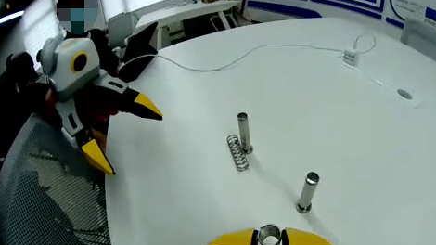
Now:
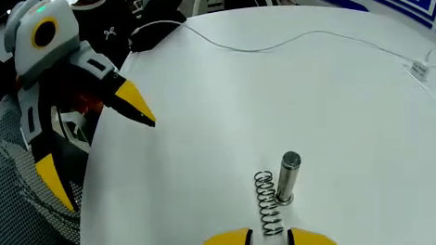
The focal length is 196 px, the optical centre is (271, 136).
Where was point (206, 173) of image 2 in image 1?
[196, 145]
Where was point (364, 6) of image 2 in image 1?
[316, 12]
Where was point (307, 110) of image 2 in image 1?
[257, 101]
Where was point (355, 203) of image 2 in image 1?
[294, 146]
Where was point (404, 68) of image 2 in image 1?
[339, 59]
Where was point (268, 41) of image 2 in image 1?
[226, 60]
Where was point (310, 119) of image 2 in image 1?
[259, 105]
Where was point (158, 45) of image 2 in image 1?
[140, 75]
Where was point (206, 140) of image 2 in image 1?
[193, 128]
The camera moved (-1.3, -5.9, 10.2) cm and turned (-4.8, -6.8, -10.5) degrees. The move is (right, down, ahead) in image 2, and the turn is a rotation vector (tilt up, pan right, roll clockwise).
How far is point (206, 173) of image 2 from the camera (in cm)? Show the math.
Same point in image 1: (196, 145)
Lens distortion: small
With the camera's turn undone = (196, 145) rotated by (4.8, 6.8, 10.5) degrees = (222, 117)
Shift in y = 117 - 173 = -56 px
Pixels from centre = 117 - 136 = -19 px
Depth = (focal length * move down - pixels from centre * move ahead) / shift = (196 * (-5.9) - (-19) * 10.2) / (-56) = (-1156.4 - (-193.8)) / (-56) = -962.6 / (-56) = 17.2 cm
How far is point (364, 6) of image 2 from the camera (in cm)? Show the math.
Same point in image 1: (316, 12)
Lens distortion: too large to triangulate
Estimated depth: about 202.4 cm
